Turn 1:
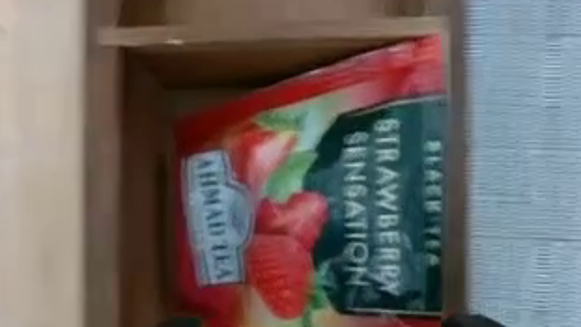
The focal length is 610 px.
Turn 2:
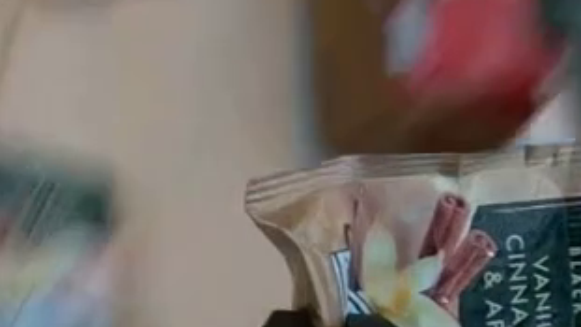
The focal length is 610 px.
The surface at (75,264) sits 18 centimeters from the camera.
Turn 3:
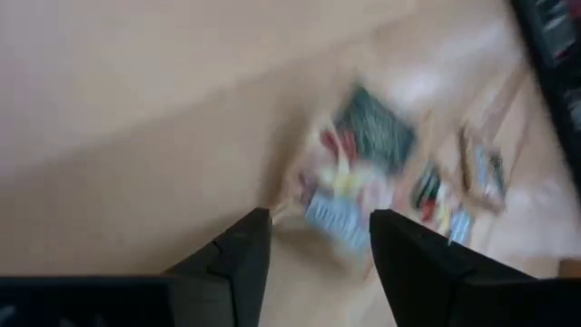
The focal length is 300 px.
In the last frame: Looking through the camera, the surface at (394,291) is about 9 centimeters away.
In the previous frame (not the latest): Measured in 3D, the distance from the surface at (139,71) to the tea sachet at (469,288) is 16 centimeters.
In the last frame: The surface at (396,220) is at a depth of 9 centimeters.
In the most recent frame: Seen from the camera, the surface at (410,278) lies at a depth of 8 centimeters.
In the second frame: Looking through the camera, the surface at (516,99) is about 27 centimeters away.
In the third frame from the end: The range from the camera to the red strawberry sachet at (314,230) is 12 centimeters.
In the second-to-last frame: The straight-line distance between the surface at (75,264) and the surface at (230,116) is 10 centimeters.
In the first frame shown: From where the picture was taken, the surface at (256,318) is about 13 centimeters away.
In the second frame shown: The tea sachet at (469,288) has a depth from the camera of 11 centimeters.
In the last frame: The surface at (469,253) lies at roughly 7 centimeters from the camera.
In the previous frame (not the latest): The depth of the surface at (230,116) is 26 centimeters.
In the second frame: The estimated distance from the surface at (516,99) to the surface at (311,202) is 18 centimeters.
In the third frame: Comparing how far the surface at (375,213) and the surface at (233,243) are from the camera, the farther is the surface at (375,213).
